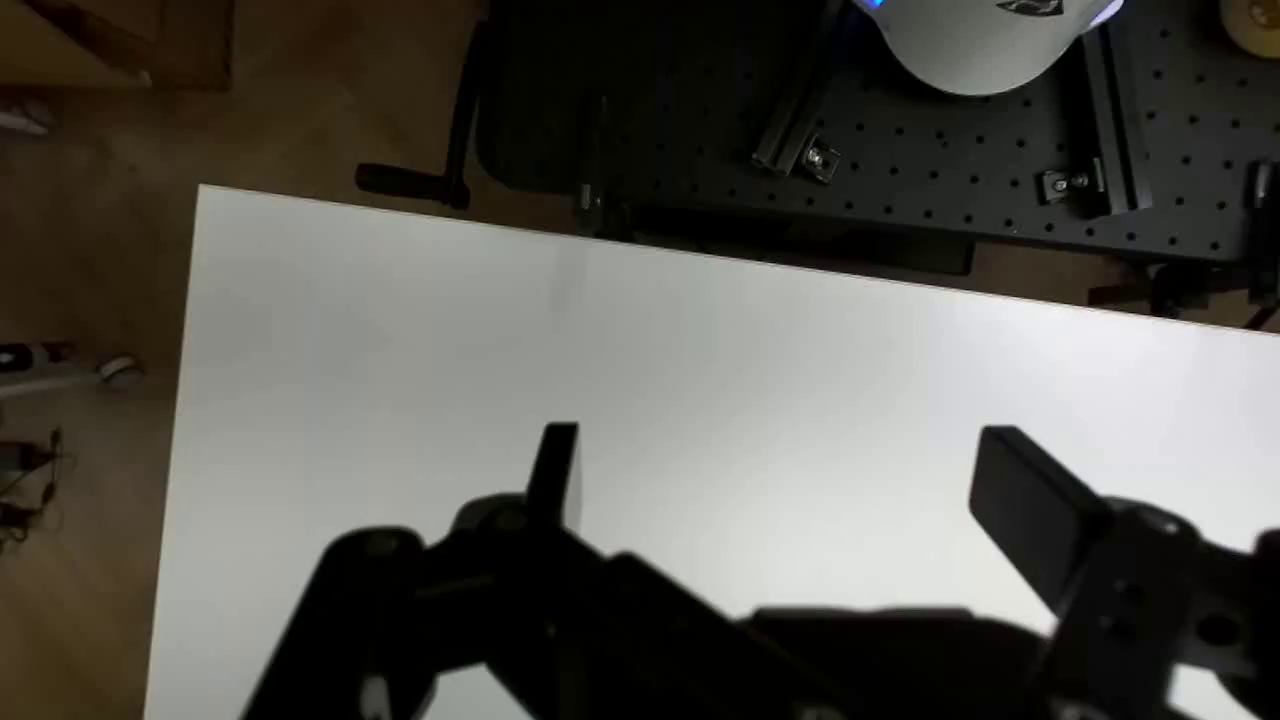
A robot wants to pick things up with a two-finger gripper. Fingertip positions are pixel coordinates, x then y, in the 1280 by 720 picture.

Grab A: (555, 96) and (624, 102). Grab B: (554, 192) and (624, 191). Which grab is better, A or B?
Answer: B

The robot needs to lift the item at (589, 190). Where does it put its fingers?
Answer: [[567, 155], [615, 157]]

